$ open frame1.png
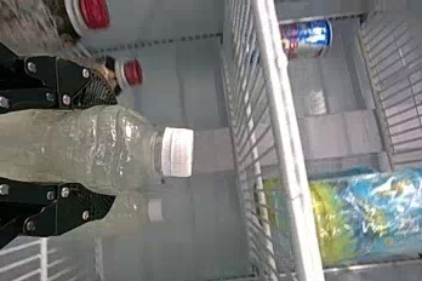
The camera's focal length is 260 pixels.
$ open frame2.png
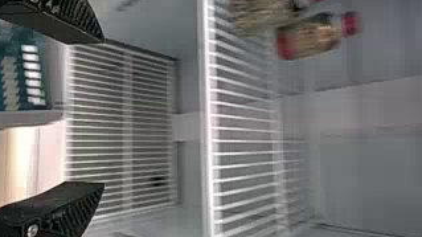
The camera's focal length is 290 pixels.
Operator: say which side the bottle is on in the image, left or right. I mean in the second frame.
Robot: Right
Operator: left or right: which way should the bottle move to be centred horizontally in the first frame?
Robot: Right
